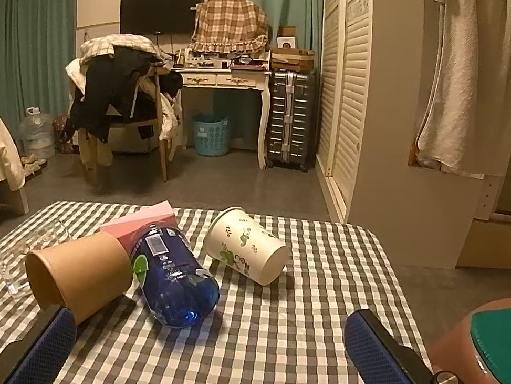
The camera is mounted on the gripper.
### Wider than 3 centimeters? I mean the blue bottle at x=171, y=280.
yes

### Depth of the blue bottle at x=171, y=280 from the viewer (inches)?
approximately 10.8 inches

